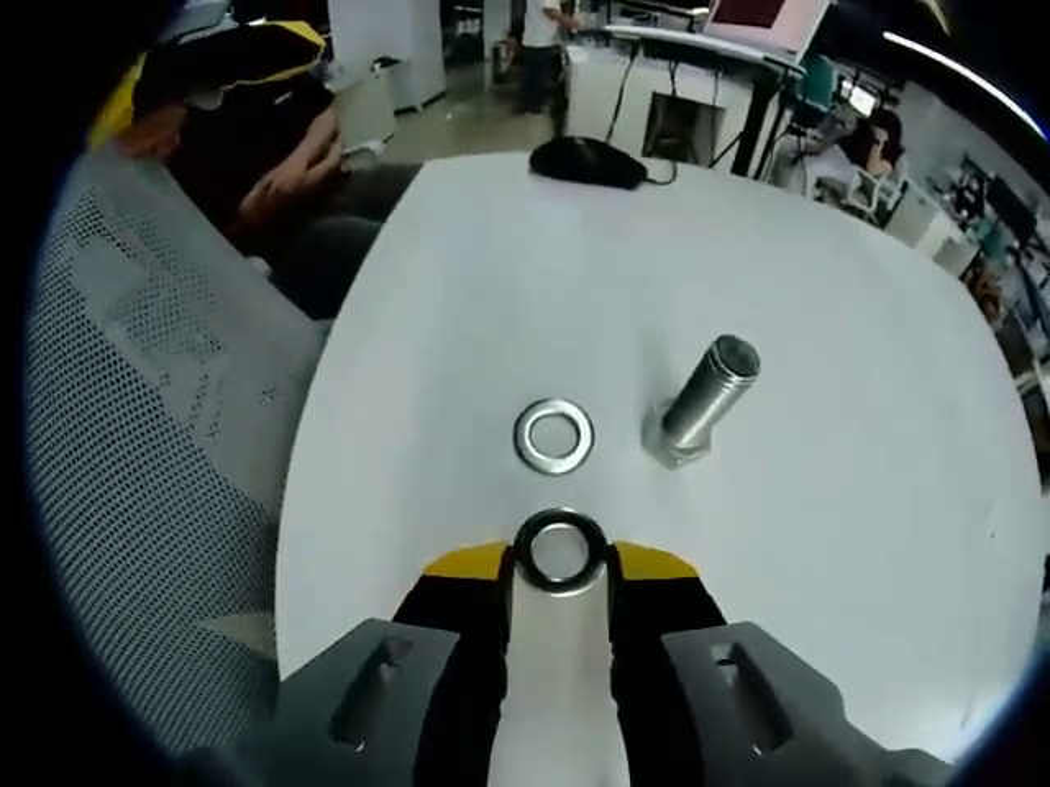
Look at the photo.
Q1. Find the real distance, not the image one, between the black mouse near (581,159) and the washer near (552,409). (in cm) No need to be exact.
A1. 24 centimetres

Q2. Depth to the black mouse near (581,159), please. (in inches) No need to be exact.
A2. 10 inches

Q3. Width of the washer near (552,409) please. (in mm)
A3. 36 millimetres

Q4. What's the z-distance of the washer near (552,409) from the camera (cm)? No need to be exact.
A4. 16 centimetres

